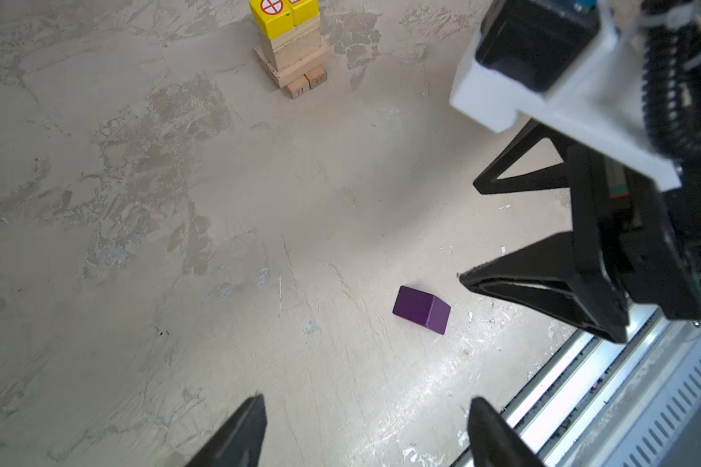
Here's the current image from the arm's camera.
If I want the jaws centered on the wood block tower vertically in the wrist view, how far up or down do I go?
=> Up 9.2 centimetres.
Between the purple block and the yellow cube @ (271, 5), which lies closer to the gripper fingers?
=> The purple block.
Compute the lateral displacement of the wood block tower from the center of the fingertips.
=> Left 7.5 centimetres.
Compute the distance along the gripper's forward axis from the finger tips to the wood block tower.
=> 30.5 centimetres.
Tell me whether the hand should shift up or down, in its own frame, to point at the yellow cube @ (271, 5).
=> Up.
